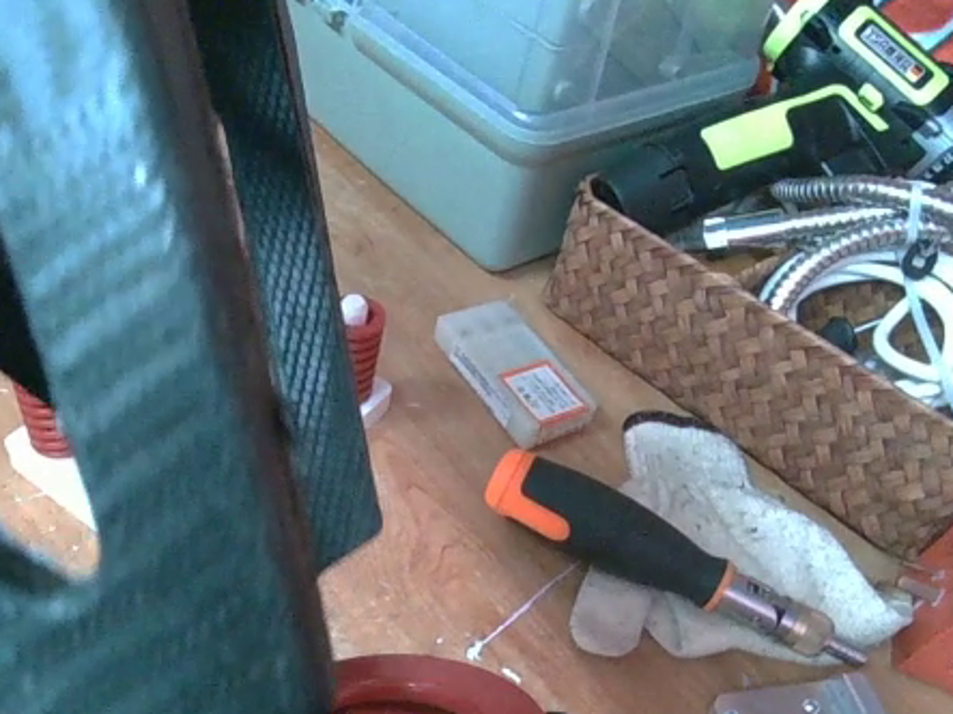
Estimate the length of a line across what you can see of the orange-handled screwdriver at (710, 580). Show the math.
True span ≈ 18.5 cm
Endpoints: (496, 473), (863, 657)
Span in pixels = √((863 − 496)² + (657 − 473)²) = 411 px
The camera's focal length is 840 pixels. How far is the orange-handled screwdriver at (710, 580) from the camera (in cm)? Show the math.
Distance = focal length × true span ÷ span in pixels = 840 × 18.5 ÷ 411 = 37.8 cm
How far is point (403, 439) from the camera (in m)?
0.450
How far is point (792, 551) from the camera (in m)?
0.409
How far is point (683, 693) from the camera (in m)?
0.375
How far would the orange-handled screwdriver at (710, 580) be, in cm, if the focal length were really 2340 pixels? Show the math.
Distance = focal length × true span ÷ span in pixels = 2340 × 18.5 ÷ 411 = 105.3 cm
